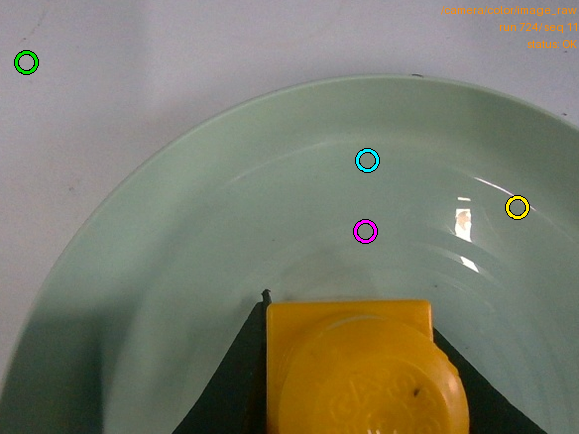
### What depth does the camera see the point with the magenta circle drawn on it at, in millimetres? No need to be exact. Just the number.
109

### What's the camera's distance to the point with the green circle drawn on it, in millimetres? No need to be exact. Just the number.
126

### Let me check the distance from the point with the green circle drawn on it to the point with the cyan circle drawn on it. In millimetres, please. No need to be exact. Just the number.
108

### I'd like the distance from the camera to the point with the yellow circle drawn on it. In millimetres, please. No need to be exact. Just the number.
111

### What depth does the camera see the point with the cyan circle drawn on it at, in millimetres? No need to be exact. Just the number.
110

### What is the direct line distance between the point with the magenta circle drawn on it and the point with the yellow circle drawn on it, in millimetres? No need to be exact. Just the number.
43

